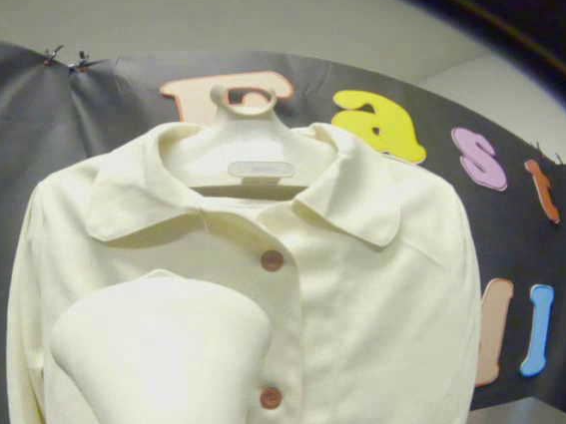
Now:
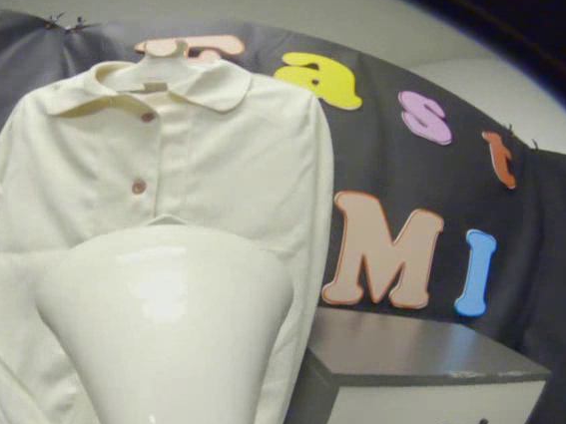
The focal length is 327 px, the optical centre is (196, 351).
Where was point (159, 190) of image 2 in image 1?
[303, 391]
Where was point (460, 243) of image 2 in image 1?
[525, 303]
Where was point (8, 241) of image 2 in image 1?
out of view
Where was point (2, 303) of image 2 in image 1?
out of view
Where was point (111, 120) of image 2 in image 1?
[207, 258]
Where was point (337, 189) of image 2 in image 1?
hidden
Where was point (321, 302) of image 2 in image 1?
hidden
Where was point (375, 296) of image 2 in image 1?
hidden
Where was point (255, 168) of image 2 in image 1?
[421, 342]
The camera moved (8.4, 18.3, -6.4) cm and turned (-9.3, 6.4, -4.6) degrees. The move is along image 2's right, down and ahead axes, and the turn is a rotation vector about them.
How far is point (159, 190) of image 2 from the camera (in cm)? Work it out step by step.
Match in image 1: (303, 391)
Lens distortion: too large to triangulate
Estimated depth ≈ 28.4 cm
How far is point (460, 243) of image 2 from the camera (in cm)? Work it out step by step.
Match in image 1: (525, 303)
Lens distortion: too large to triangulate
Estimated depth ≈ 65.1 cm
